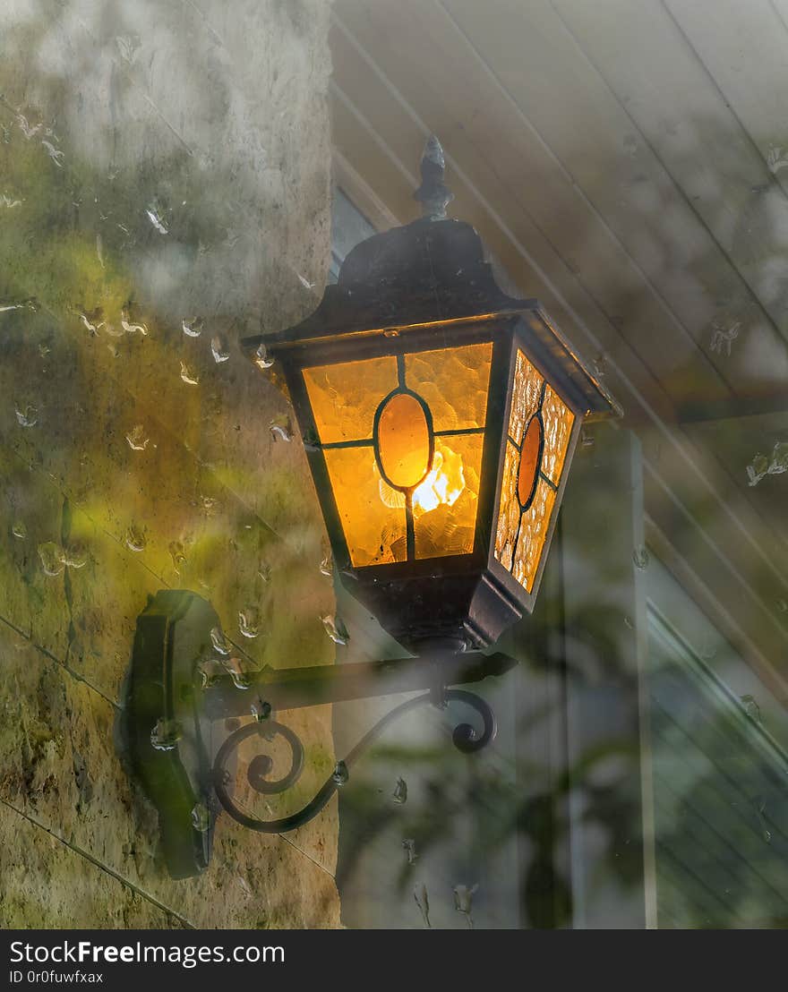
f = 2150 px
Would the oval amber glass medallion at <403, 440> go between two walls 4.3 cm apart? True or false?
true
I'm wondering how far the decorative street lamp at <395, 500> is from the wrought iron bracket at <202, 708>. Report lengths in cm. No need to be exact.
16 cm
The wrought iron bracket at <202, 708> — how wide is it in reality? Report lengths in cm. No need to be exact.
13 cm
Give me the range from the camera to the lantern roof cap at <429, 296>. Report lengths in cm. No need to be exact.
117 cm
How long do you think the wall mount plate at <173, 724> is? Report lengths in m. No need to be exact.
0.16 m
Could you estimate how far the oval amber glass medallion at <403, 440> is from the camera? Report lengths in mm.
1165 mm
